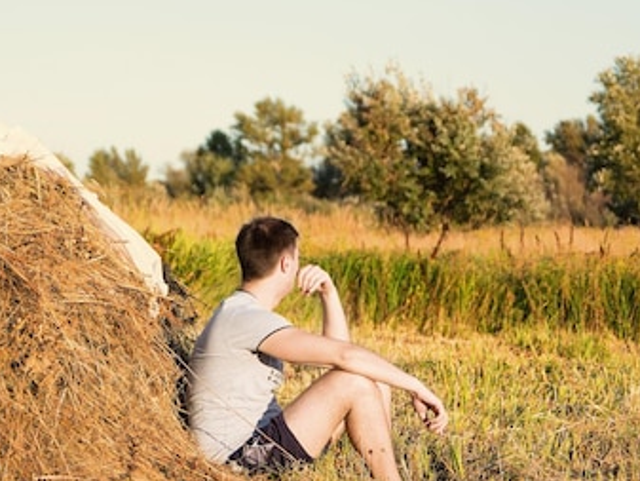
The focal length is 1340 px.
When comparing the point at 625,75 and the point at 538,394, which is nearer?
the point at 538,394

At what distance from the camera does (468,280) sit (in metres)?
15.7

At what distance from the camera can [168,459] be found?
236 inches

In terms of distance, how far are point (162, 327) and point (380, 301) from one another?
9.69 m

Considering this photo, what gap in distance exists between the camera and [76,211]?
6.55m

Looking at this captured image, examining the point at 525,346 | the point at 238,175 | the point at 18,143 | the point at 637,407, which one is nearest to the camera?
the point at 18,143

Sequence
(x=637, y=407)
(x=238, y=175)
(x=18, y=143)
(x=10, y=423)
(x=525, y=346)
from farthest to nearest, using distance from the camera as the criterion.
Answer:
(x=238, y=175) → (x=525, y=346) → (x=637, y=407) → (x=18, y=143) → (x=10, y=423)

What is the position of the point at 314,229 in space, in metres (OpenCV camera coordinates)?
(-0.09, -0.19, 22.38)

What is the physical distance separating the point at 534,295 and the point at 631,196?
31.1m

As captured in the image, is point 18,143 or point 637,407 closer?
point 18,143

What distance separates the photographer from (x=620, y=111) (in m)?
48.1

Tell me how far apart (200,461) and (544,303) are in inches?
377

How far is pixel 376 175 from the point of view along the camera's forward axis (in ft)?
107

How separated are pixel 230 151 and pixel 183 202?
33274 mm

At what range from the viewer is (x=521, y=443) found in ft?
24.3

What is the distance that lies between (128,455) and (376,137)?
3268cm

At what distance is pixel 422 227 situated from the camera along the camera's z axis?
30521 mm

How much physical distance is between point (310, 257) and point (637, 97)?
3515 cm

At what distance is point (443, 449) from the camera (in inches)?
288

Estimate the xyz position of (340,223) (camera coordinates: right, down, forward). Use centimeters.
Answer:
(37, -30, 2357)

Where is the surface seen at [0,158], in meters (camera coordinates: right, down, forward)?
(-1.54, -0.39, 6.52)

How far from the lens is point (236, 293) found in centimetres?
630

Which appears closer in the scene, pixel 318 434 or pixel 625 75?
pixel 318 434
